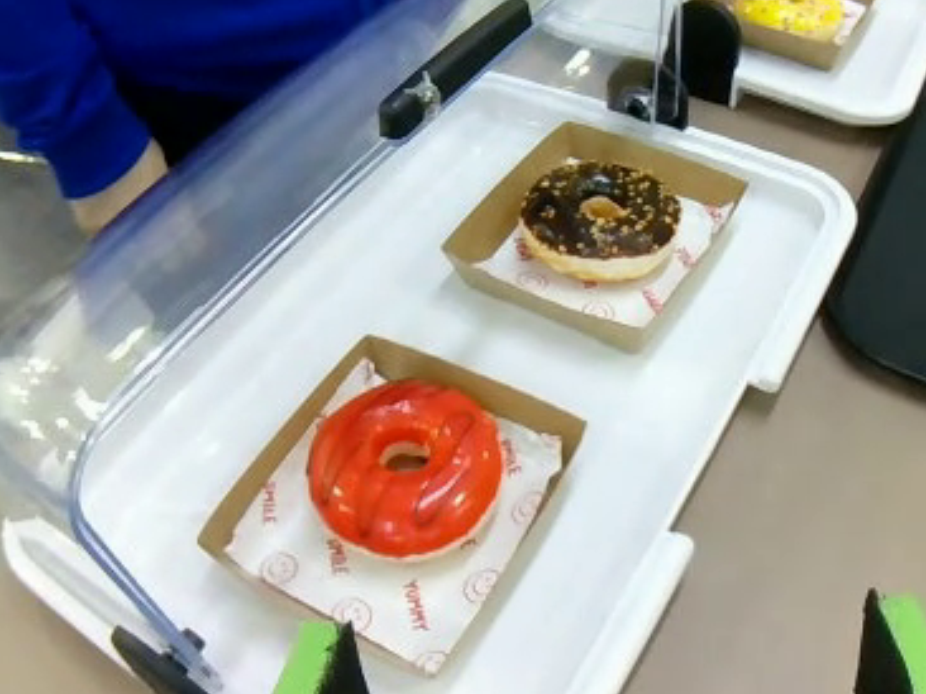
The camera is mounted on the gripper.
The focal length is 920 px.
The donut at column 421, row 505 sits 0.401 m from the camera.
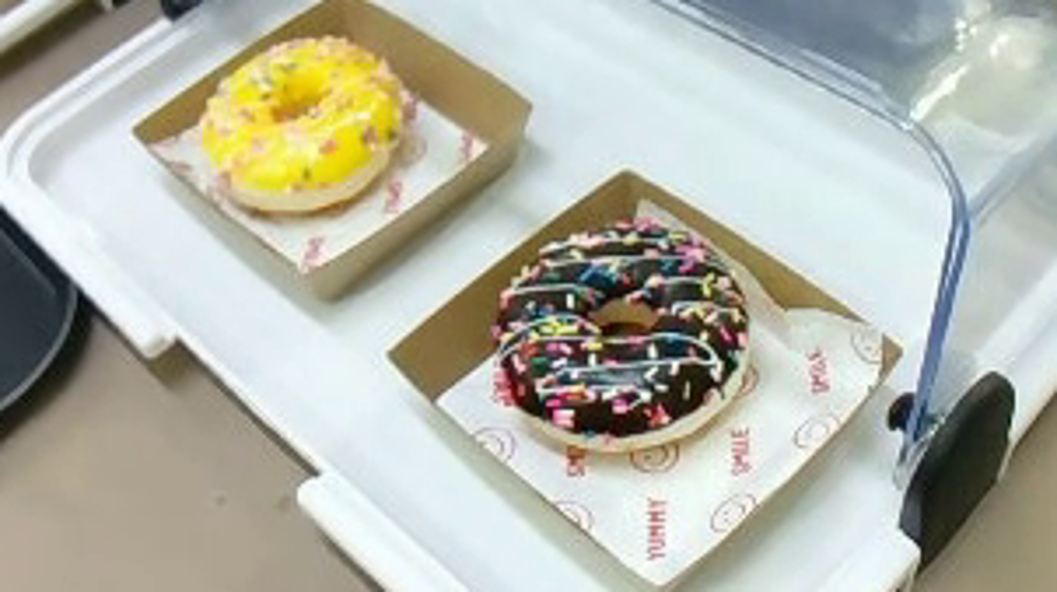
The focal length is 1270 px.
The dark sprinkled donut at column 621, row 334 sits 0.452 m from the camera.
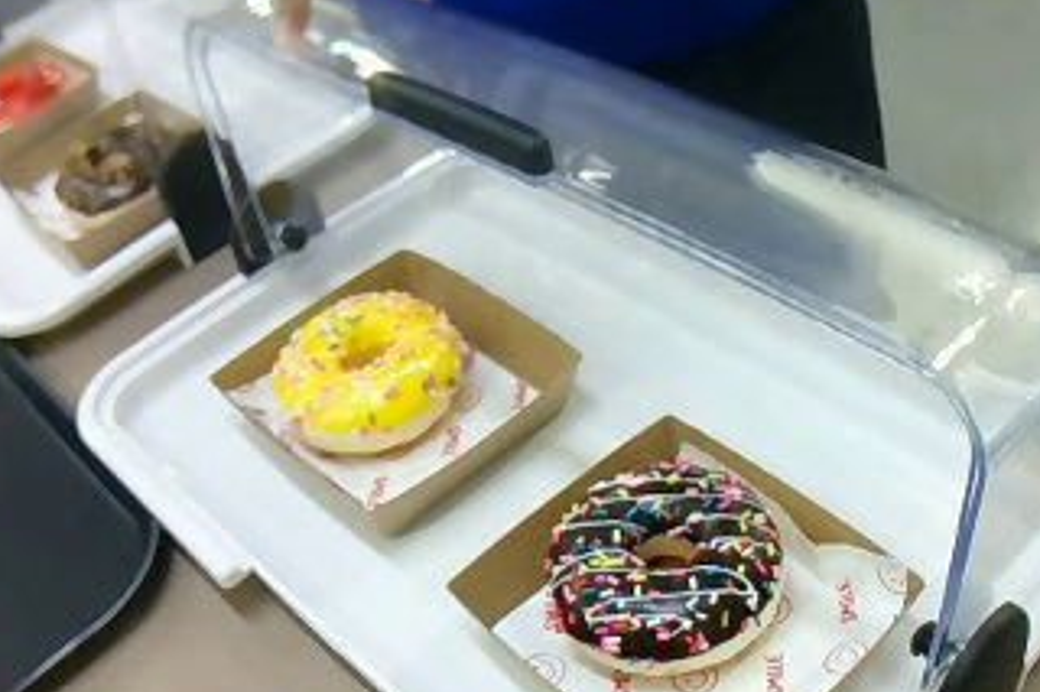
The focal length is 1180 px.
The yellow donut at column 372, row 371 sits 0.548 m from the camera.
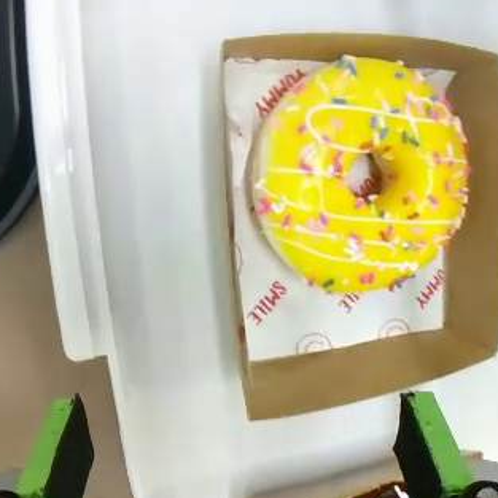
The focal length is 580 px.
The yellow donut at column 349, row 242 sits 0.214 m from the camera.
